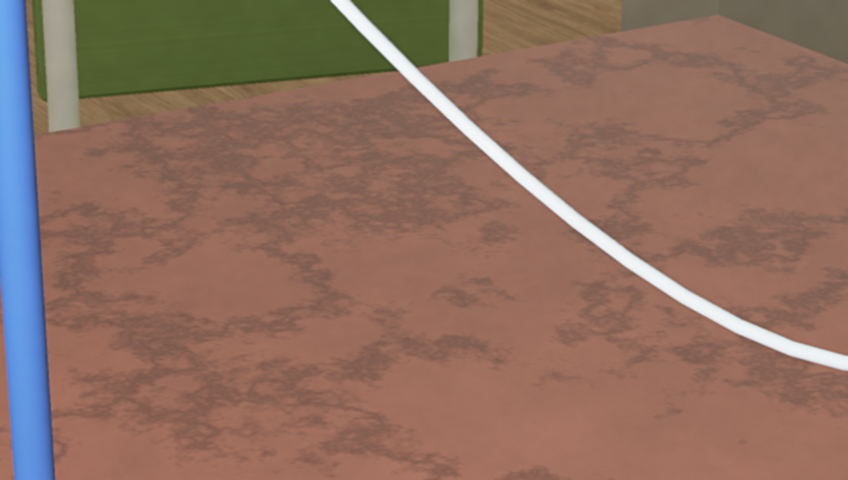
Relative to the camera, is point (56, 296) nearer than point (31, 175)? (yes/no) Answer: no
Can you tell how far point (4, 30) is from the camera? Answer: 24.3 in
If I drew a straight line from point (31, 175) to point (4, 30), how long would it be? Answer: 1.8 in
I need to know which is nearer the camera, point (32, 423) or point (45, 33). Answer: point (32, 423)
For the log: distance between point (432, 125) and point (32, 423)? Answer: 24.6 in
